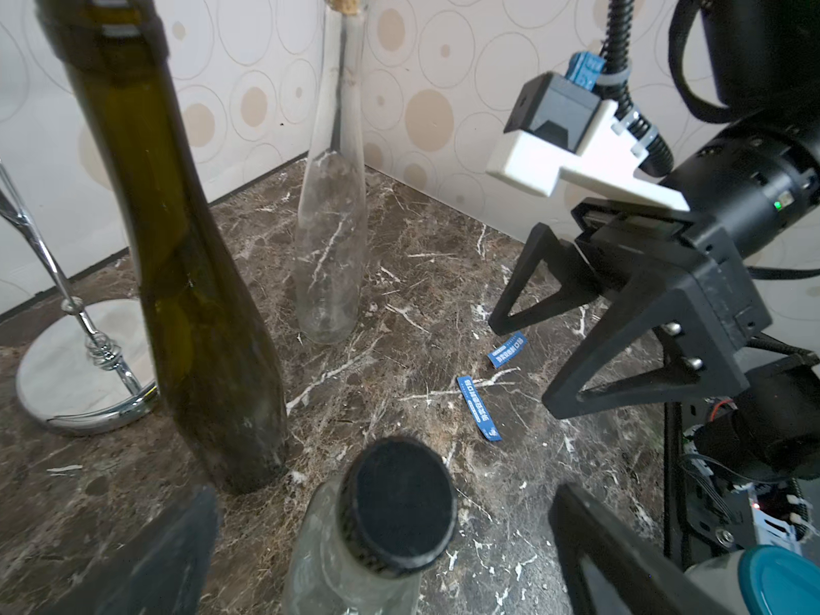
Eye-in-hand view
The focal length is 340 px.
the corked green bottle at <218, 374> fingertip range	0.129 metres.
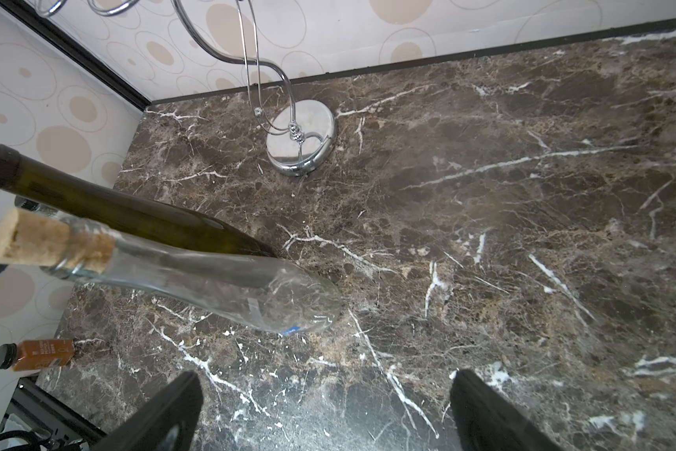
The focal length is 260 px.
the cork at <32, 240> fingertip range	0.128 metres.
